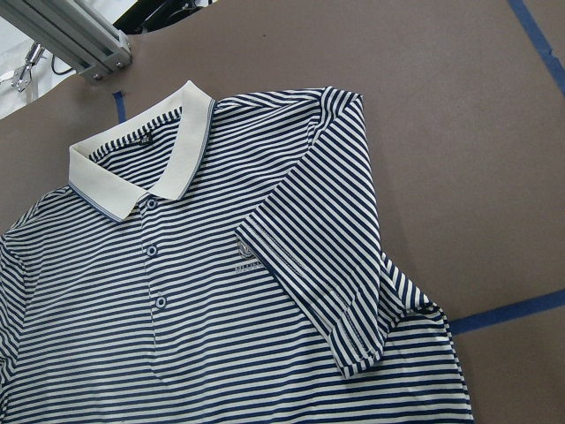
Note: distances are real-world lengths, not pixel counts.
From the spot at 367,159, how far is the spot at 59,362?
Approximately 35.2 cm
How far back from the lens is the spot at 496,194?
Approximately 30.9 cm
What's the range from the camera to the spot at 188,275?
Approximately 37.9 cm
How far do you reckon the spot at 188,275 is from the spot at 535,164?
Approximately 30.1 cm
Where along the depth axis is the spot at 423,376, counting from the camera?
Approximately 28.9 cm
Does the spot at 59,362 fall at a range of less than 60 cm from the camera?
Yes
